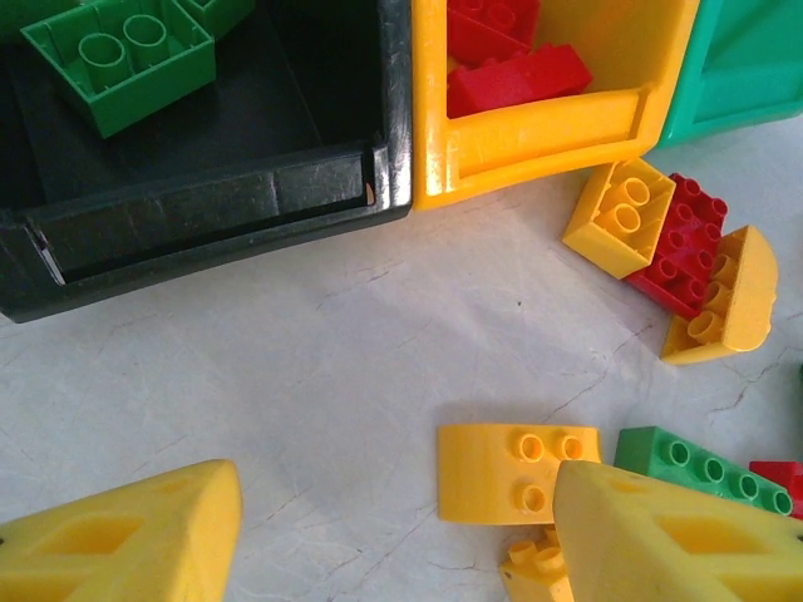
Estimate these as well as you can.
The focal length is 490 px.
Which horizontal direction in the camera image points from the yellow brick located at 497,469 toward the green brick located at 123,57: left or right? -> Left
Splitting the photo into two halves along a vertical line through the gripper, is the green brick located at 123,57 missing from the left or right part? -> Right
